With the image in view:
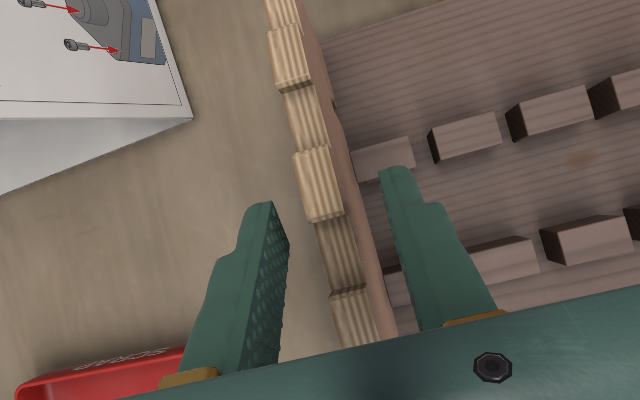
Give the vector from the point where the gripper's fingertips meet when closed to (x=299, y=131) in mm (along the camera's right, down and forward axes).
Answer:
(-11, -27, -3)

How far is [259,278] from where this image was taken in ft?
0.375

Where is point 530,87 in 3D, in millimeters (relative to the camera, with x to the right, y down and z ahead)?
(133, -71, 274)

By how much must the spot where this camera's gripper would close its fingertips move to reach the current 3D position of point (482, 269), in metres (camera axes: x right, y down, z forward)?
(0.088, 0.036, 0.095)

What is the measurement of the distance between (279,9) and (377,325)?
12.1cm

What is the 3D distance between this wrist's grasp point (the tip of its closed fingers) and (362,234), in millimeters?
39

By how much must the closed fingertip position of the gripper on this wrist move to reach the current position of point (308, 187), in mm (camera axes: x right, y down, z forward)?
(-8, -7, -18)

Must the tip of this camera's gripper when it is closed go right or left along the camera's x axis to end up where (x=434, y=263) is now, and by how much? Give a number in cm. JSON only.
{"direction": "right", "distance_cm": 2.1}

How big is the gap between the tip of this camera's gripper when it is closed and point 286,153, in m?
0.160

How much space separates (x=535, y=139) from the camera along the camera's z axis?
273mm

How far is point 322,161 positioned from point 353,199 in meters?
0.060

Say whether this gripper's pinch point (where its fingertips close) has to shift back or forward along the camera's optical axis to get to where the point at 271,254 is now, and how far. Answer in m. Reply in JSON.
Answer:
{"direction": "back", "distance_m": 0.024}

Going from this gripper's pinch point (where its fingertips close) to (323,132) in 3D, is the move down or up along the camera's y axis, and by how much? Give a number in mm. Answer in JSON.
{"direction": "up", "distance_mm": 26}

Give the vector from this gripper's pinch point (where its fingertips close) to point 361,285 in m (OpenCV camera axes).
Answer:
(0.009, 0.024, -0.015)

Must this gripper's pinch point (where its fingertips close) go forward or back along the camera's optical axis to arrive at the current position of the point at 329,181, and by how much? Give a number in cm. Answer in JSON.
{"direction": "back", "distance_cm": 1.9}

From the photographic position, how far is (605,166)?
0.267 m

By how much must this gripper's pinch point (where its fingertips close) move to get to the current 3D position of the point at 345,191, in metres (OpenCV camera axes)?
(0.005, -0.006, 0.004)

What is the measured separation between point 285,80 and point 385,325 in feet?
0.335

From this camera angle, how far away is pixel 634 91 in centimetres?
23.8

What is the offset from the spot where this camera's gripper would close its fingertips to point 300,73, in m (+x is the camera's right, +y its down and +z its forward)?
(-0.011, -0.045, -0.010)
